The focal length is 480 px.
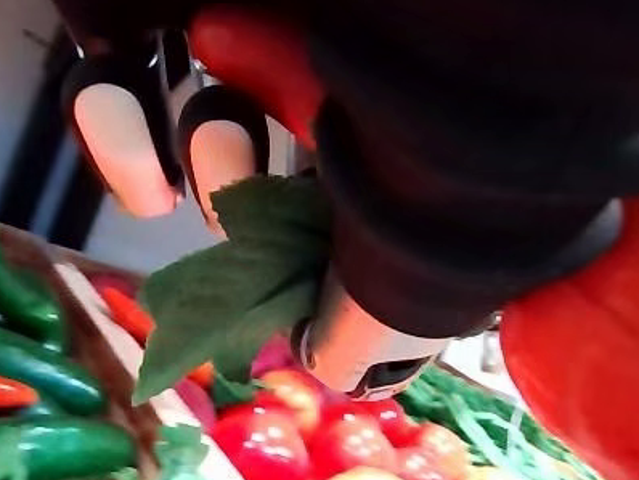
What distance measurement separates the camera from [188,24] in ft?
0.317

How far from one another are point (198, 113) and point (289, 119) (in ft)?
0.081

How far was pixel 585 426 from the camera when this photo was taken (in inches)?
3.45

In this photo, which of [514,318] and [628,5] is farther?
[514,318]

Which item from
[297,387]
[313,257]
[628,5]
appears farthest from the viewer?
[297,387]

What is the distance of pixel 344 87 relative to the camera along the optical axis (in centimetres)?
6.5

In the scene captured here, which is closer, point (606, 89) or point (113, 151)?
point (606, 89)

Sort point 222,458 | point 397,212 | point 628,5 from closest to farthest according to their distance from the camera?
point 628,5 < point 397,212 < point 222,458

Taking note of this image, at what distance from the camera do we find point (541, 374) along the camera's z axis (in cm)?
9.1

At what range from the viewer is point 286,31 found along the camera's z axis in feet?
0.287

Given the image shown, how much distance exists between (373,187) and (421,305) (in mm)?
23

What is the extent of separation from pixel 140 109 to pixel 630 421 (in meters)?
0.113

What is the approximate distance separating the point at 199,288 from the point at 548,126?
0.241 feet

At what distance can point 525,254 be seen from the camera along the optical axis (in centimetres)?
7.2

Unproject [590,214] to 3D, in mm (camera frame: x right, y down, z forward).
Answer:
(37, -3, 70)

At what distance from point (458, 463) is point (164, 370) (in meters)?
0.383

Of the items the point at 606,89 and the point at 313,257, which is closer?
the point at 606,89

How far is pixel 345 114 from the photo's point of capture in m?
0.075

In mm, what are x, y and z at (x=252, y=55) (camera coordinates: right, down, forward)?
(-12, -33, 94)

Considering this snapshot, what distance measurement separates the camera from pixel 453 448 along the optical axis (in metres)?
0.428

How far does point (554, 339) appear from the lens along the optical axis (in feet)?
0.287

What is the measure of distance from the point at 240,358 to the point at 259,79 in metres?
0.060

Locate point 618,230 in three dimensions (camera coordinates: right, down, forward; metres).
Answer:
(0.045, -0.001, 0.077)
